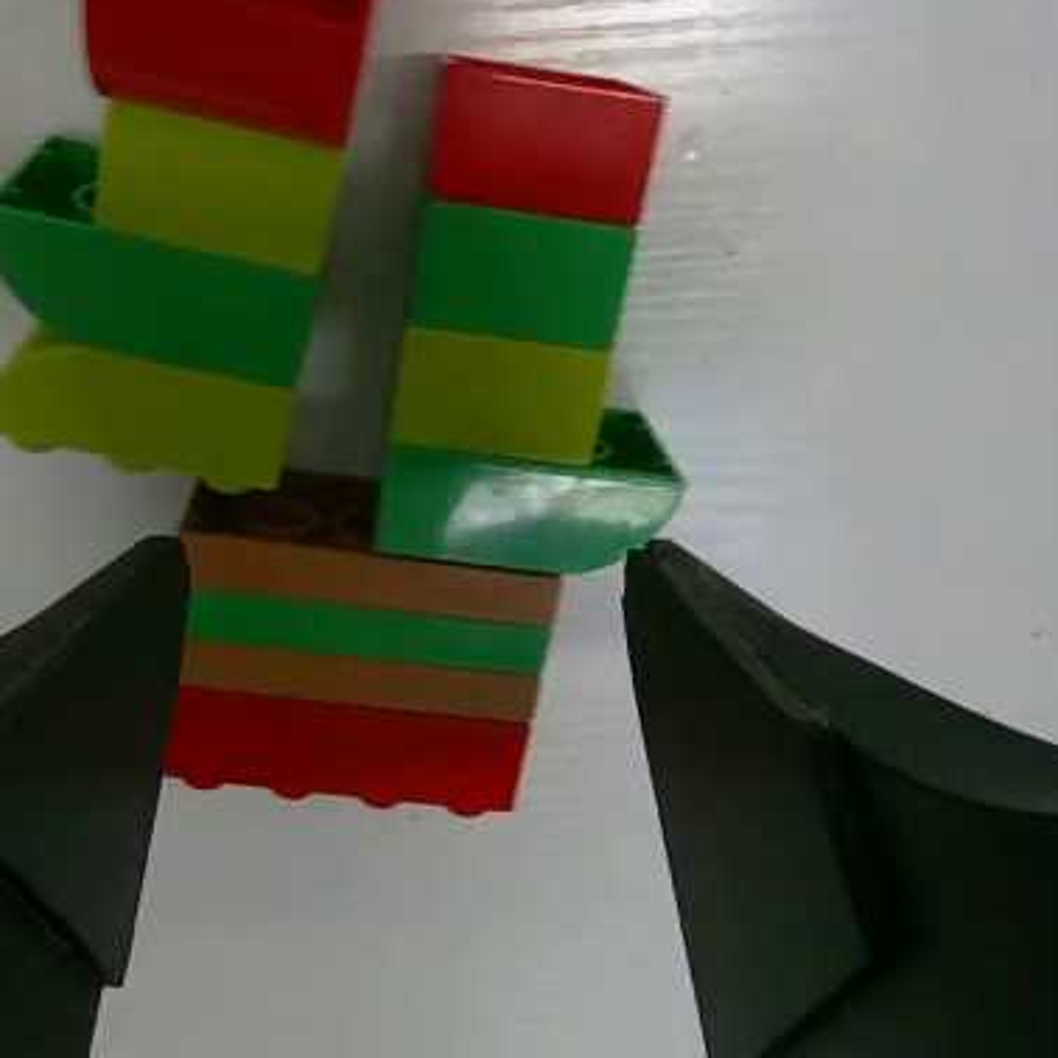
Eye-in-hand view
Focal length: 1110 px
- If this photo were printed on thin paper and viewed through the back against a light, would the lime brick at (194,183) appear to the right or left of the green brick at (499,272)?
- Right.
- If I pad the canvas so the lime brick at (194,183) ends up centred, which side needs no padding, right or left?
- Right.
